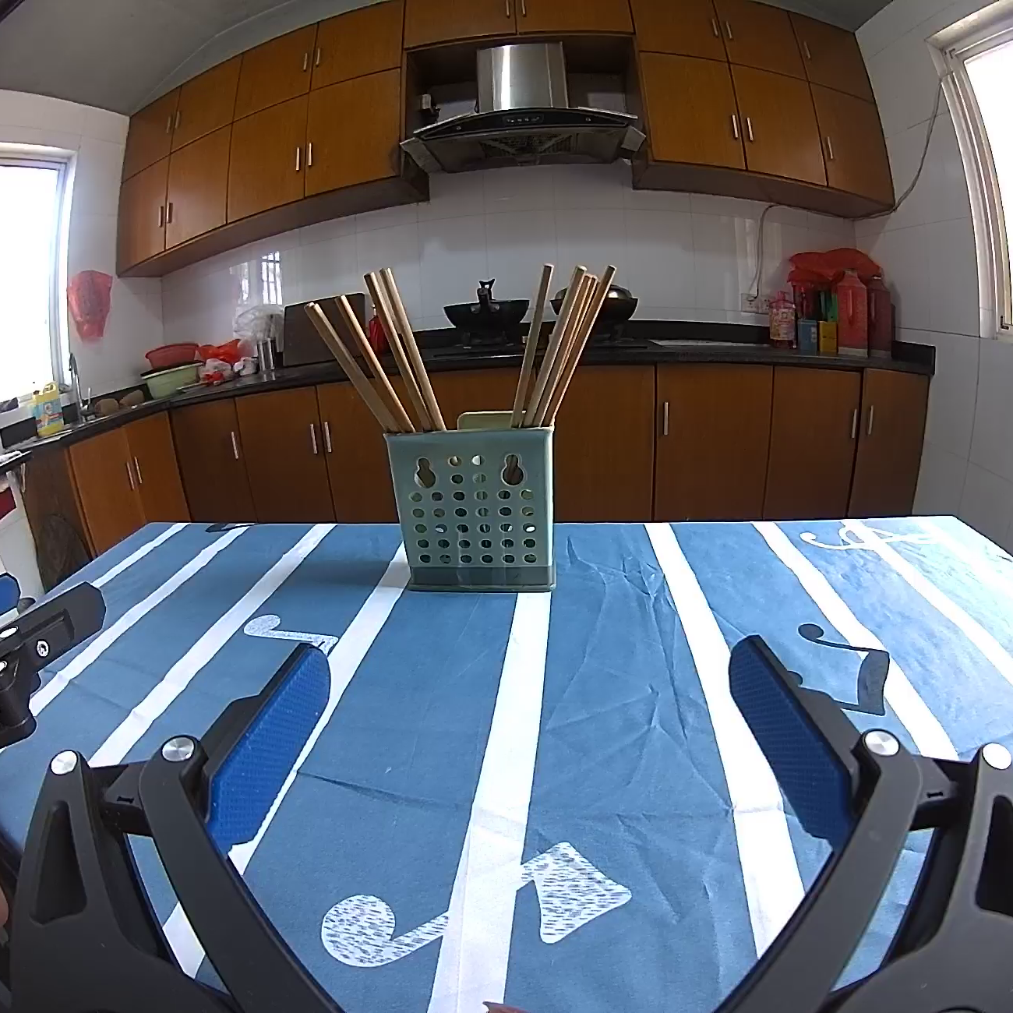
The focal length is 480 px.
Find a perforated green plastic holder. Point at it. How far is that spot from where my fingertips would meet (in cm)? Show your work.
Where the fingertips would meet: pixel (534, 639), depth ≈ 12.9 cm
Perforated green plastic holder: pixel (473, 490), depth ≈ 38.1 cm
Forward = object depth - fingertip depth = 38.1 - 12.9 = 25.2 cm
Right of the fingertips ≈ -4.7 cm
Down from the fingertips ≈ -4.9 cm
Total distance = √(forward² + right² + down²) = √(25.2² + (-4.7)² + (-4.9)²) = 26.1 cm
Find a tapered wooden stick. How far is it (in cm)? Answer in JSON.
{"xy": [321, 322], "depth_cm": 29.9}
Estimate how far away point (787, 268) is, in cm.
177.3
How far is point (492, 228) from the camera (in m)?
1.817
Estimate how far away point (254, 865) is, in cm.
15.7
